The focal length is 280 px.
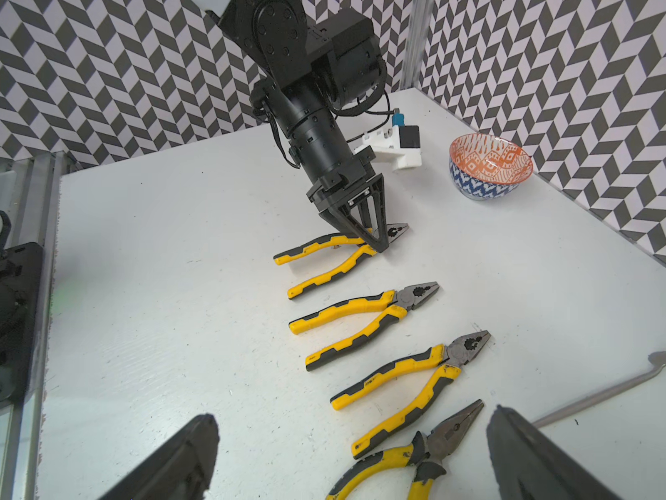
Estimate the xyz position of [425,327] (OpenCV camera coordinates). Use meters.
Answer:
(0.103, 0.081, 0.305)

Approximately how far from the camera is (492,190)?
0.404 m

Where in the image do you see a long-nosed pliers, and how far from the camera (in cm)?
(425,451), 22.6 cm

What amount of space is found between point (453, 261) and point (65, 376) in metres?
0.440

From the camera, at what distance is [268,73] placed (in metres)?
0.270

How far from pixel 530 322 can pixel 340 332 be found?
0.219 meters

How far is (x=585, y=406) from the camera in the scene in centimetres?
26.0

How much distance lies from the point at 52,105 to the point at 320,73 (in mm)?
445

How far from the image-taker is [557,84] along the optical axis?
0.423 metres

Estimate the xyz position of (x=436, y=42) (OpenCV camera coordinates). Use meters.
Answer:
(0.215, -0.400, 0.592)

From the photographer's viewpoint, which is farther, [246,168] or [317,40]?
[246,168]

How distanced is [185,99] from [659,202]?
728mm

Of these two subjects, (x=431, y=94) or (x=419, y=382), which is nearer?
(x=419, y=382)

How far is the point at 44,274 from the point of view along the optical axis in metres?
0.334

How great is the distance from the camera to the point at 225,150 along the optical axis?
498mm

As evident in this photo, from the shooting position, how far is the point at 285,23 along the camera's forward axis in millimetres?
247

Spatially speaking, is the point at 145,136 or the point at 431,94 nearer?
the point at 145,136

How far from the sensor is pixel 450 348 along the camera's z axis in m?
0.281
